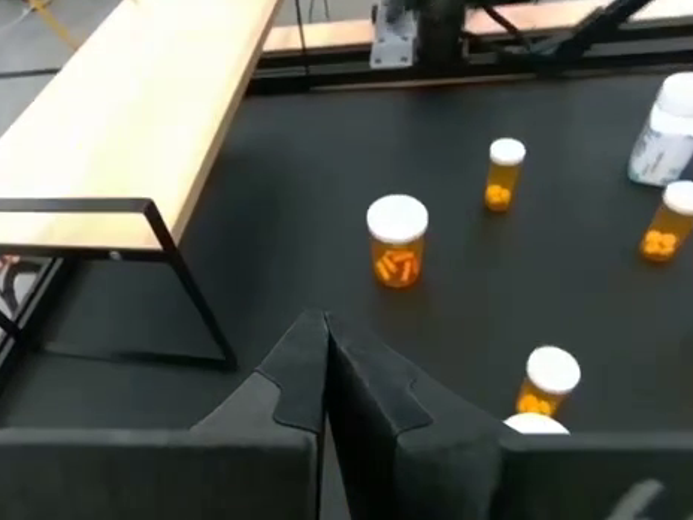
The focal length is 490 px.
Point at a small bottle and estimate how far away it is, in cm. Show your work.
Position in the image: (507, 151)
Edge pixels: (500, 210), (509, 138)
Apparent size = √((509 - 500)² + (210 - 138)²) = 73 px
True size ≈ 6.5 cm
Depth = focal length × true size / apparent size = 490 × 6.5 / 73 = 43.6 cm
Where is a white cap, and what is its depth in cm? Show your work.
Position in the image: (398, 215)
Edge pixels: (366, 219), (427, 219)
Apparent size = 427 - 366 = 61 px
True size ≈ 4.6 cm
Depth = focal length × true size / apparent size = 490 × 4.6 / 61 = 37.0 cm
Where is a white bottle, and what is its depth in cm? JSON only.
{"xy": [689, 99], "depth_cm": 37.6}
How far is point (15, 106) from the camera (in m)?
2.691
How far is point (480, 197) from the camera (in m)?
0.457
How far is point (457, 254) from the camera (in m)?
0.420
